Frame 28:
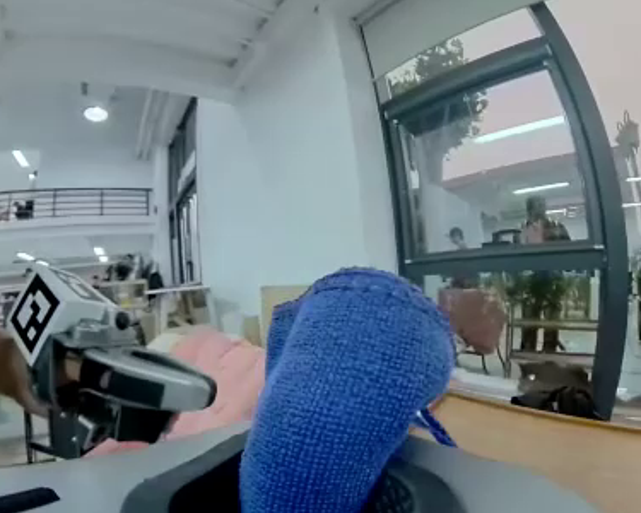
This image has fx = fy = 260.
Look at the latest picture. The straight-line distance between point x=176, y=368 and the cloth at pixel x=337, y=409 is 16 cm.
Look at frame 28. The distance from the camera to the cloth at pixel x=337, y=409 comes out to 5 cm.
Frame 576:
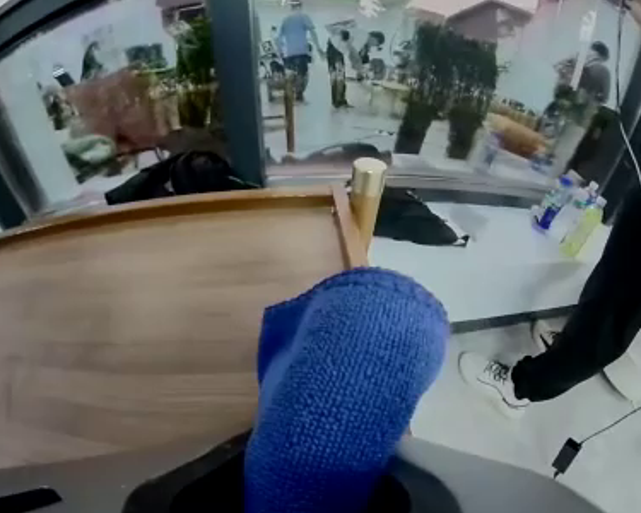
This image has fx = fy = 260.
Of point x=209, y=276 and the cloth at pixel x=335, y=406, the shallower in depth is the cloth at pixel x=335, y=406.
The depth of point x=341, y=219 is 19 cm.
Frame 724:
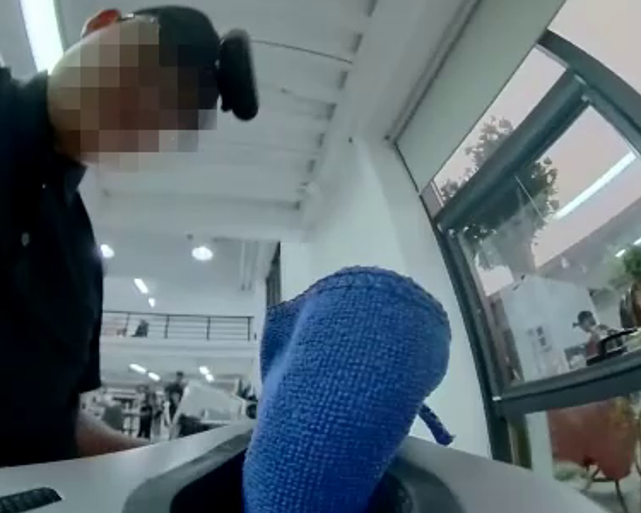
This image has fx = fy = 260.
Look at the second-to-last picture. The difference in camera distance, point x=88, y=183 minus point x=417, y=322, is 87 cm.
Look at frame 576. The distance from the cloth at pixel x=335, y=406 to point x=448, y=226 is 72 cm.
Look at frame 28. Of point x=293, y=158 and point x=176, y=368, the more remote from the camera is point x=293, y=158.
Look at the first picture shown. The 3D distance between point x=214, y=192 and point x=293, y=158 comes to 135 cm.
